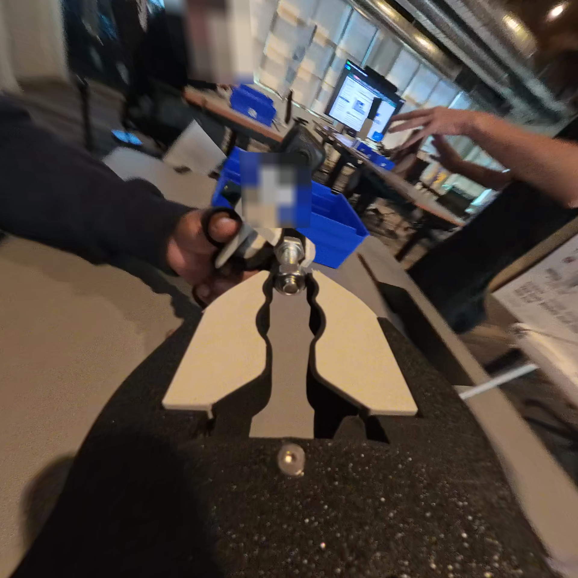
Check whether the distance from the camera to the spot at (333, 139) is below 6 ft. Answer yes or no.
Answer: no
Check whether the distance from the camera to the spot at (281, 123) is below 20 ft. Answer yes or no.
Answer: yes
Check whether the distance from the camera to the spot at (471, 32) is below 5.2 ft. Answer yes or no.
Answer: no
